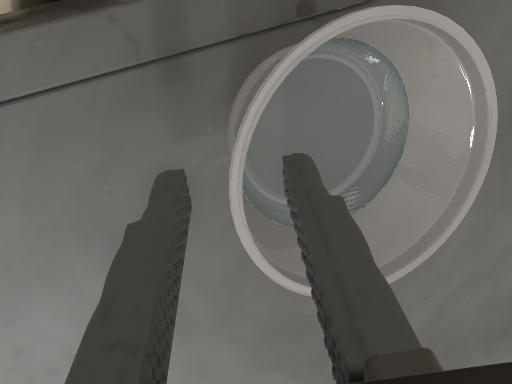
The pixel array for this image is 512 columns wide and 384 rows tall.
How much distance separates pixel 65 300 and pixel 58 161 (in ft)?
0.234

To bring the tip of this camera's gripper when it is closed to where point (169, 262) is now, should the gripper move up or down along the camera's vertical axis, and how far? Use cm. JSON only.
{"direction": "down", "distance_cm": 2.3}

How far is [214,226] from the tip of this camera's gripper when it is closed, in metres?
0.060

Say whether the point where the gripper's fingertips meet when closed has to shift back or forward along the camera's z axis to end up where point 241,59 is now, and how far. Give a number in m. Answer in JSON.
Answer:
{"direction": "forward", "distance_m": 0.025}

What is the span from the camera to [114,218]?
20.2 cm

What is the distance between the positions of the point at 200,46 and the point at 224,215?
0.273 ft

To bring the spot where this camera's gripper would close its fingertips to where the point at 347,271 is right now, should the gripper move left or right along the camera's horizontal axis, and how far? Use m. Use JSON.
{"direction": "right", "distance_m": 0.028}

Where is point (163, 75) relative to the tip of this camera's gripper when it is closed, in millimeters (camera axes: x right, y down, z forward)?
(-32, -45, 16)

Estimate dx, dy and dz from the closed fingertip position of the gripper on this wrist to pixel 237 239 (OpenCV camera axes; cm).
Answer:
(-0.2, 2.9, 6.3)

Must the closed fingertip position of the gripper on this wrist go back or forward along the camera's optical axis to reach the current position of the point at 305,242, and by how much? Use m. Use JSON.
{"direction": "back", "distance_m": 0.049}

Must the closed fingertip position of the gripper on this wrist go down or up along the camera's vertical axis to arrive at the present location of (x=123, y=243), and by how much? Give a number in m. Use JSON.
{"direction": "down", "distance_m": 0.018}

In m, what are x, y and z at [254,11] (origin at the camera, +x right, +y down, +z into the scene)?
(-0.001, -0.078, 0.187)

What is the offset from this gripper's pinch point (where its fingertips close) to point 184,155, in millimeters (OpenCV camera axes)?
(-26, -13, 33)

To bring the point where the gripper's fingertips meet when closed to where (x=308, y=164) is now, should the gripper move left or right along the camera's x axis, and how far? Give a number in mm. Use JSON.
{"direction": "right", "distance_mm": 26}

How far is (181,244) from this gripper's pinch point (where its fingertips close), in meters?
0.040

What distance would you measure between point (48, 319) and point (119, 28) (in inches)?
5.54

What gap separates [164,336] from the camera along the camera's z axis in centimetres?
9.9

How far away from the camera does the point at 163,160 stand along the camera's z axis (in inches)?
7.83

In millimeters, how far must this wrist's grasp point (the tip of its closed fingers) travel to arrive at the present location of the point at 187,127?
45

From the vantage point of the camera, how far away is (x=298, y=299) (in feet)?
0.866
